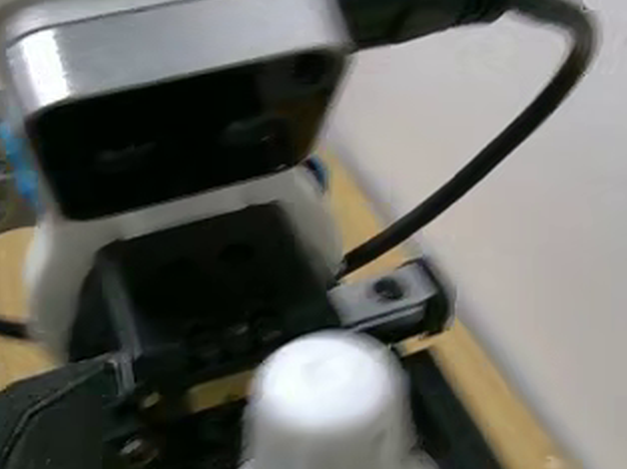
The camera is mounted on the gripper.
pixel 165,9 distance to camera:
0.100 m
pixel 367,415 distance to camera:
0.086 m
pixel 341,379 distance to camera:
0.088 m
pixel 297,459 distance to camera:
0.086 m
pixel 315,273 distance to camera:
0.145 m
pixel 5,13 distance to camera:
0.096 m
